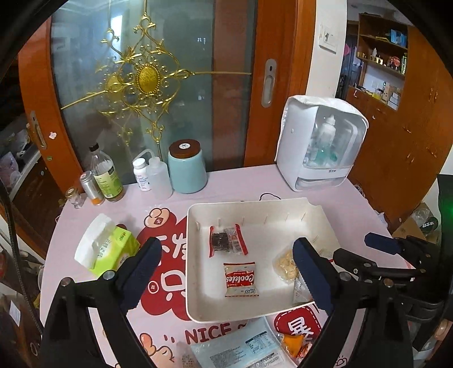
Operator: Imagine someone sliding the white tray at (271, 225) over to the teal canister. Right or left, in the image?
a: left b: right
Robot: a
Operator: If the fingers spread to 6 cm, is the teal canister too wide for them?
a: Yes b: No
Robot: a
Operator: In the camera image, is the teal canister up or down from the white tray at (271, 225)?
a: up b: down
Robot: a
